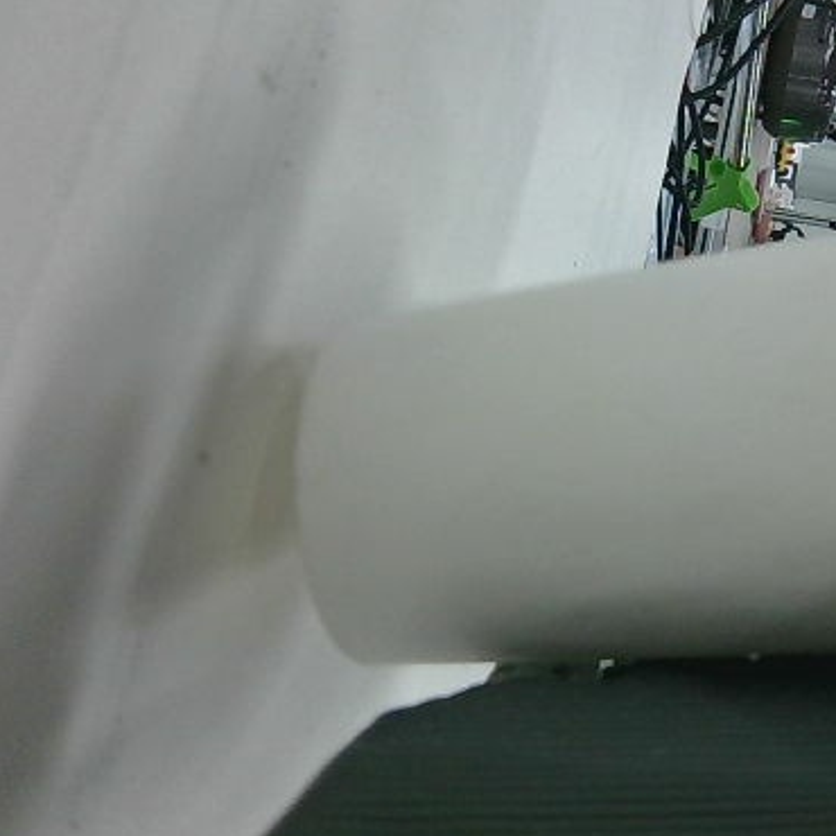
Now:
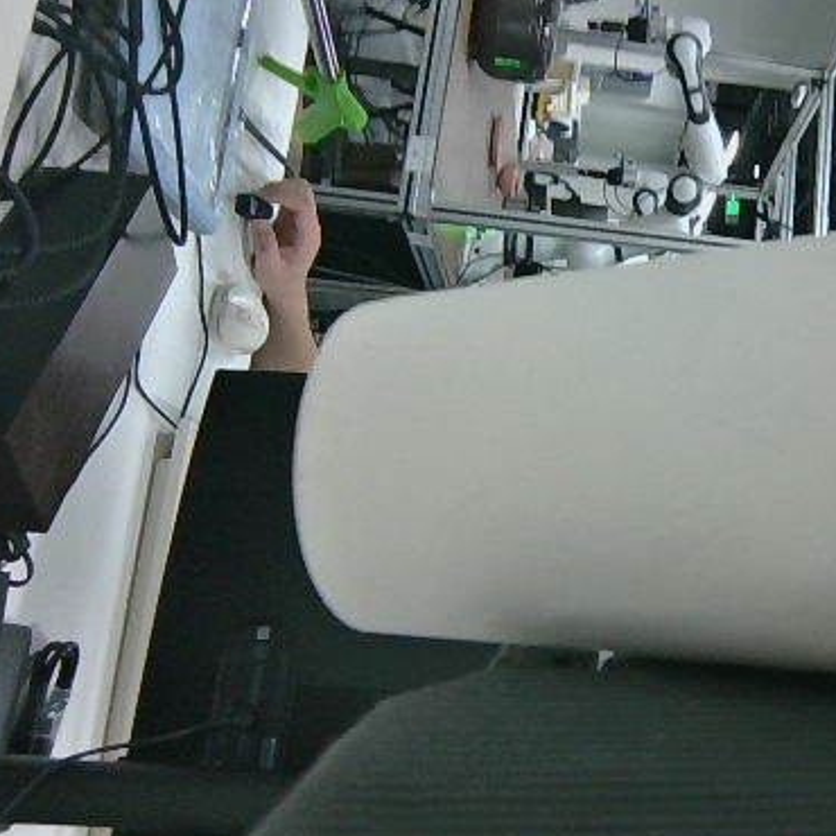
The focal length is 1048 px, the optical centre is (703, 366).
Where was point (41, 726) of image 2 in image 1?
hidden
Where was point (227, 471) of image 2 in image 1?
hidden
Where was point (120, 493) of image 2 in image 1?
hidden
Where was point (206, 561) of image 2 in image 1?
hidden
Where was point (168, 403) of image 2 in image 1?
hidden
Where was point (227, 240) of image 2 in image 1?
hidden
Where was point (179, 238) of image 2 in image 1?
hidden
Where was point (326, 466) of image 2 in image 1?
moved
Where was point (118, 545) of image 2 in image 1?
hidden
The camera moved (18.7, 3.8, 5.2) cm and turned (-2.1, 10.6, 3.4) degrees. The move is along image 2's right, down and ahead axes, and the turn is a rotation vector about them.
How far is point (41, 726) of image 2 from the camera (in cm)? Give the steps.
In image 1: hidden, so can't triangulate
Estimated depth ≈ 72.0 cm
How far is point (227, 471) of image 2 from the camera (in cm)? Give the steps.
In image 1: hidden, so can't triangulate
Estimated depth ≈ 71.5 cm
